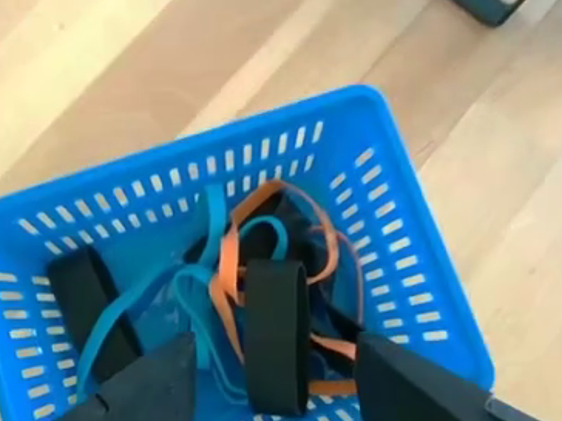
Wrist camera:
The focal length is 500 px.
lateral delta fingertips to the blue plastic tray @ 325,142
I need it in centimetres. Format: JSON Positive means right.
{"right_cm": 2.7}
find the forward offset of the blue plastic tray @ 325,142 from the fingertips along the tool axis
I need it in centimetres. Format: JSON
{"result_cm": 10.5}
